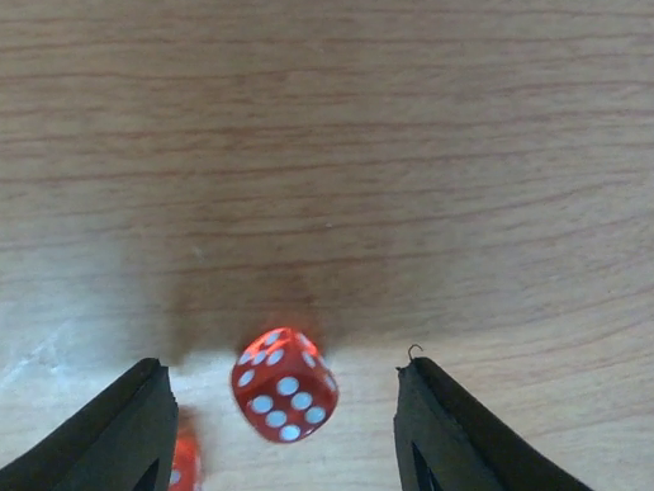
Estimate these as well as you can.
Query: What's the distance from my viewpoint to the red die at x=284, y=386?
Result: The red die at x=284, y=386 sits about 0.089 m away.
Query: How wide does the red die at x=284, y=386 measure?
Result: I'd put it at 0.017 m.
